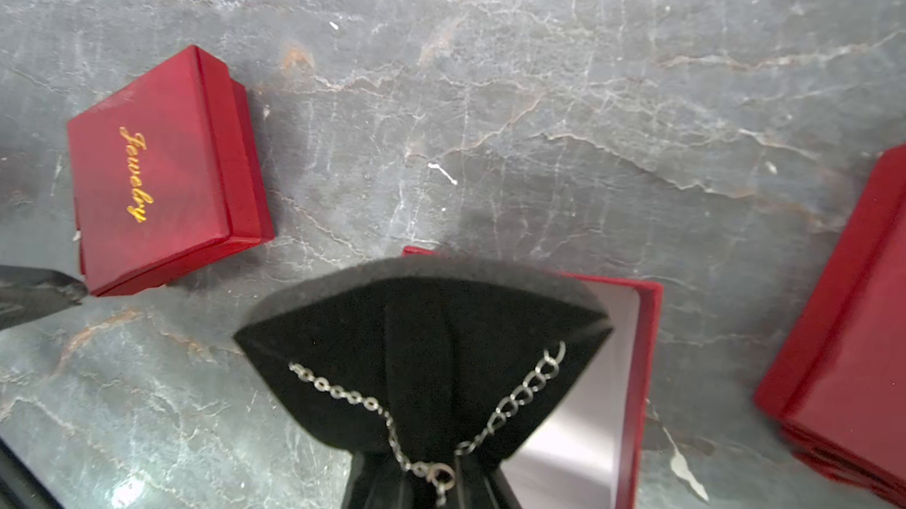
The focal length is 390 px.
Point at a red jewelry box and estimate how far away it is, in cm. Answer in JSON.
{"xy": [168, 187], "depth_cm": 17.1}
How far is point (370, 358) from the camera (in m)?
0.077
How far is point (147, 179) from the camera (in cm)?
17.5
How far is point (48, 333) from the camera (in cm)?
24.3
